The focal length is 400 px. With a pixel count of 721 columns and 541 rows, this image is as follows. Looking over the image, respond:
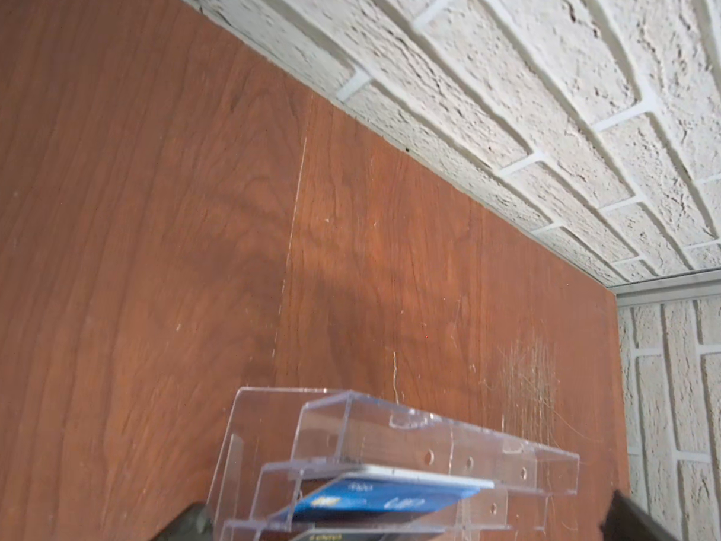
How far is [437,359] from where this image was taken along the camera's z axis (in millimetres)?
328

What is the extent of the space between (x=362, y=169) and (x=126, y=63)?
0.152 meters

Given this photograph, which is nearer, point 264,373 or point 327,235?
point 264,373

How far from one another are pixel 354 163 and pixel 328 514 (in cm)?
22.4

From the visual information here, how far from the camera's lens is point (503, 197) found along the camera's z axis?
44.2 cm

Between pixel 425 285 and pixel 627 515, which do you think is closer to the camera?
pixel 627 515

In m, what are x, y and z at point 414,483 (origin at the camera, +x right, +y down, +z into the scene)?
(0.023, 0.083, 0.161)

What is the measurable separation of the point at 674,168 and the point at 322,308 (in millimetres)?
370

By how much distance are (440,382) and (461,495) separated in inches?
5.56

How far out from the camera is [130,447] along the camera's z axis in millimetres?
192

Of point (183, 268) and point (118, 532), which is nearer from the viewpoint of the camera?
point (118, 532)

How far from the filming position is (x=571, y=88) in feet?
0.965

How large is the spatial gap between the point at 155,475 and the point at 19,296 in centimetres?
9.1

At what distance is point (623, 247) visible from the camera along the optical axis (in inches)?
20.59

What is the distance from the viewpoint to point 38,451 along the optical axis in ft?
0.573

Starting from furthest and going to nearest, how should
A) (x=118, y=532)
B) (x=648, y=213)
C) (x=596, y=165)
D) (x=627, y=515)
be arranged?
(x=648, y=213), (x=596, y=165), (x=118, y=532), (x=627, y=515)

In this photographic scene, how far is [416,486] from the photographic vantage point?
16.3 centimetres

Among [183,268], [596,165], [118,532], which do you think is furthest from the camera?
[596,165]

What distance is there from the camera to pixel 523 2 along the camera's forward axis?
0.241m

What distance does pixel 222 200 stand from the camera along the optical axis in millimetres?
240

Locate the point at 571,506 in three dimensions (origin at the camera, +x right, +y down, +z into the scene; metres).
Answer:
(0.245, 0.257, 0.425)

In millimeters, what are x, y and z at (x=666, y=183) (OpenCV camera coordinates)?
(324, -86, 386)

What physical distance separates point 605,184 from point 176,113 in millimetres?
399
